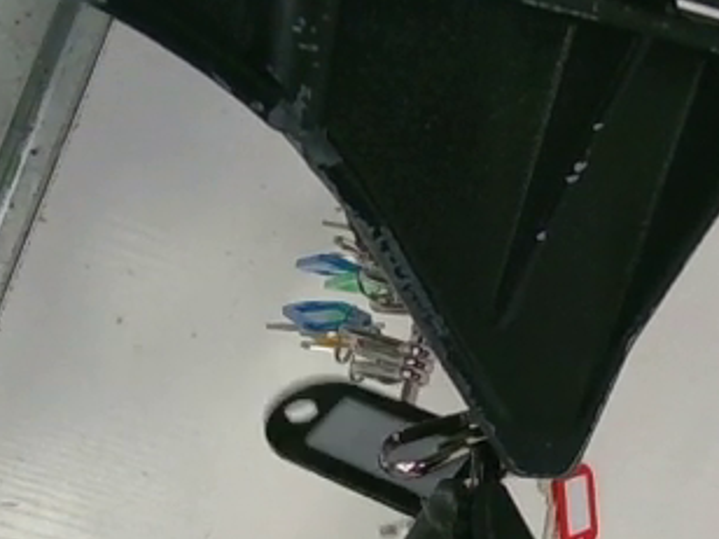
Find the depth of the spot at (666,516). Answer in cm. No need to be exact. Somewhere near 45 centimetres.
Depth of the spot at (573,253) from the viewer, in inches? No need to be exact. I'd estimate 5 inches.
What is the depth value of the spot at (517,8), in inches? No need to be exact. Around 4 inches.
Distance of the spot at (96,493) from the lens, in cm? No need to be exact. I'd estimate 38 centimetres.
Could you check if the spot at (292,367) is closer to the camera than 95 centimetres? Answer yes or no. yes
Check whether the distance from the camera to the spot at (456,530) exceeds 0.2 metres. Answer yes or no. no
